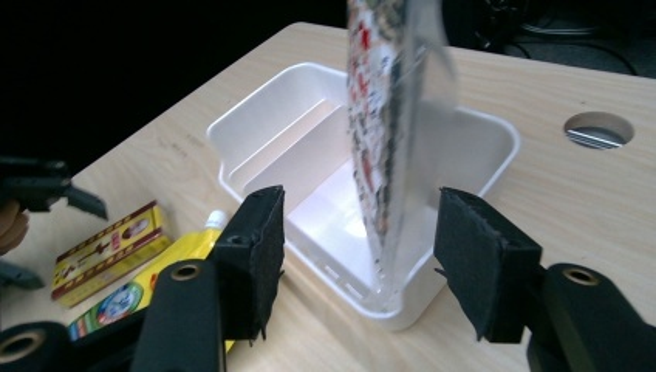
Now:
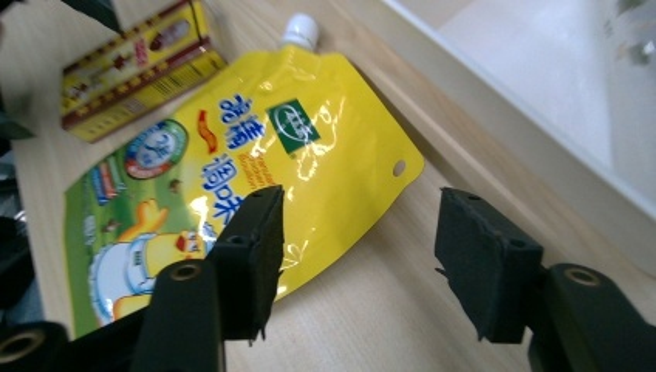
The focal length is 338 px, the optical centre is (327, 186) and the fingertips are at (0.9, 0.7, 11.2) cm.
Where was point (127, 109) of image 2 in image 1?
[102, 279]
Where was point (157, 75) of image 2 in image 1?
[125, 254]
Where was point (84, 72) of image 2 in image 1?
[73, 258]
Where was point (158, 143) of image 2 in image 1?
[122, 299]
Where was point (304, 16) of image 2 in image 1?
[218, 211]
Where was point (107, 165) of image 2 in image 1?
[83, 319]
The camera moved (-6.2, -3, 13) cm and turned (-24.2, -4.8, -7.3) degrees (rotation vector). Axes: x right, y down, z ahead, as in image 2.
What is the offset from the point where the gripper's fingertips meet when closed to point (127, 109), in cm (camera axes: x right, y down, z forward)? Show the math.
Same point in image 1: (102, 279)
Lens distortion: small, but the point shifts too little to triangulate reliably
Depth ≈ 23.0 cm
Right of the camera ≈ -13.8 cm
Down from the camera ≈ -5.3 cm
From the fingertips = (right, down, depth) - fingertips = (-13.8, -5.3, 23.0) - (0.9, 0.7, 11.2) = (-14.7, -6.0, 11.8) cm
Between the fingers? no
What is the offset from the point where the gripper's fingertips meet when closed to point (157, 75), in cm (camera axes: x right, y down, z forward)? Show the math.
Same point in image 1: (125, 254)
Lens distortion: small, but the point shifts too little to triangulate reliably
Depth ≈ 21.7 cm
Right of the camera ≈ -11.1 cm
Down from the camera ≈ -7.2 cm
From the fingertips = (right, down, depth) - fingertips = (-11.1, -7.2, 21.7) - (0.9, 0.7, 11.2) = (-12.0, -7.9, 10.5) cm
Between the fingers? no
